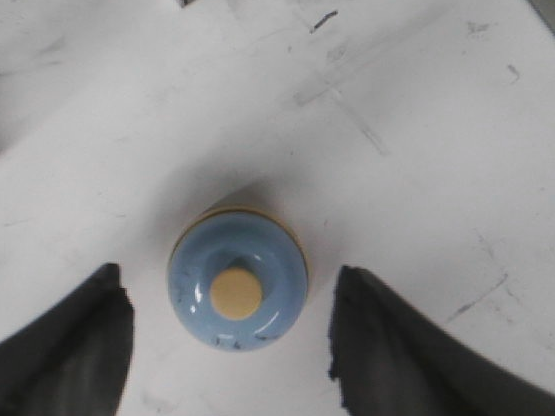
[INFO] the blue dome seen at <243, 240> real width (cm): 5.2
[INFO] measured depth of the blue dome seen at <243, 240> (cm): 18.0
